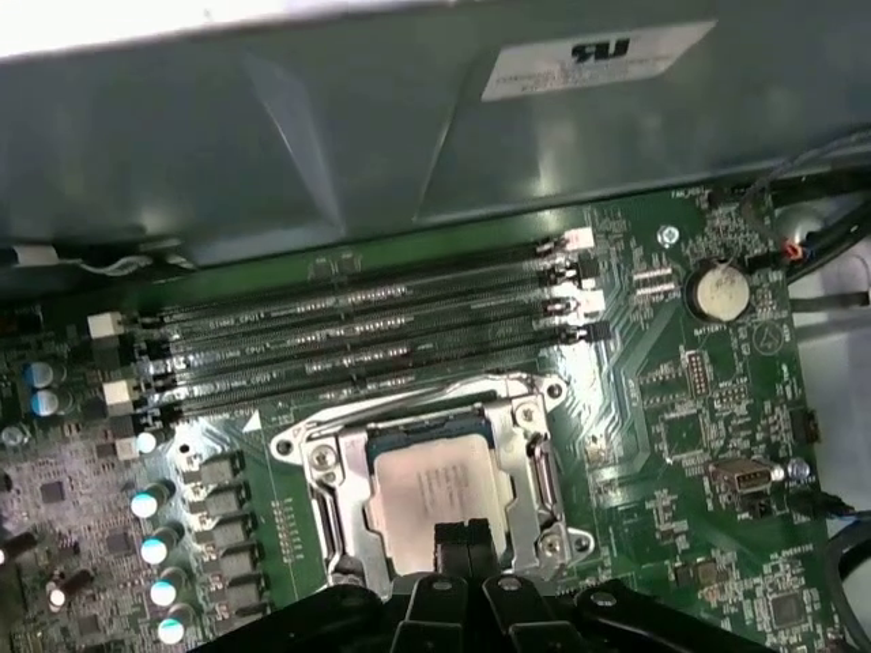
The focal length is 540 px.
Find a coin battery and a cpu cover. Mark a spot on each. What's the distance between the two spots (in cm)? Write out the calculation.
Coin battery: at (716, 287), depth ~ 19.0 cm
Cpu cover: at (534, 476), depth ~ 18.4 cm
Difference across the image ~ 9.3 cm
Depth difference = 19.0 - 18.4 = 0.6 cm
Distance = sqrt(difference across the image**2 + depth difference**2) = sqrt(9.3**2 + 0.6**2) = 9.3 cm
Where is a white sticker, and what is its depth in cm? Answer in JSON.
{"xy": [599, 59], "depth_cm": 7.4}
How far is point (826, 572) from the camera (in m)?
0.20
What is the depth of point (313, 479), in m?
0.18
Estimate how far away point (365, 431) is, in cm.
17.7
